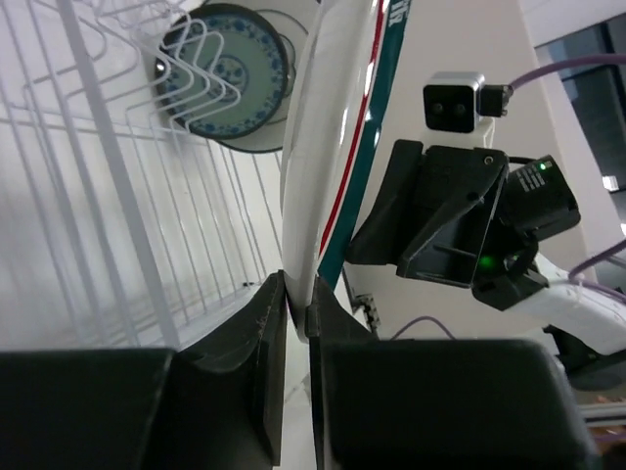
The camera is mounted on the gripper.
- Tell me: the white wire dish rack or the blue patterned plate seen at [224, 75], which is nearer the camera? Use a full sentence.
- Of the white wire dish rack and the blue patterned plate seen at [224, 75], the lower depth value goes to the white wire dish rack.
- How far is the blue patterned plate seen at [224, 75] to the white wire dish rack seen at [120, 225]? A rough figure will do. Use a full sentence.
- Measured point to point, the blue patterned plate seen at [224, 75] and the white wire dish rack seen at [120, 225] are 20 cm apart.
